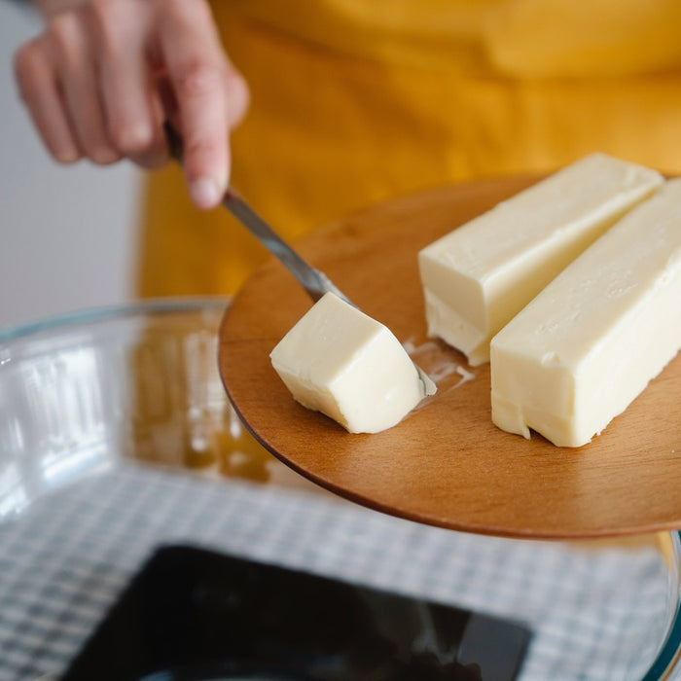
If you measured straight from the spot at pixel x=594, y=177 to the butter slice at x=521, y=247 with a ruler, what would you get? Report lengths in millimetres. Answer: Somewhere around 57 millimetres.
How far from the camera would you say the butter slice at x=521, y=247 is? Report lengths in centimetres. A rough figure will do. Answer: The camera is 45 centimetres from the butter slice at x=521, y=247.
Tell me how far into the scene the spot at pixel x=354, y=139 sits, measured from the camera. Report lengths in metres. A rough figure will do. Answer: Approximately 0.62 metres.
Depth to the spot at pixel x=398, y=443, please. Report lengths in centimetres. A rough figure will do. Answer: 41 centimetres or so.
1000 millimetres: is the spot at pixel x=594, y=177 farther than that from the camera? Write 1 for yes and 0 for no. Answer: 0
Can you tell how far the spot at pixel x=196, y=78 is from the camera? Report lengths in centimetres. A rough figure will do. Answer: About 49 centimetres.
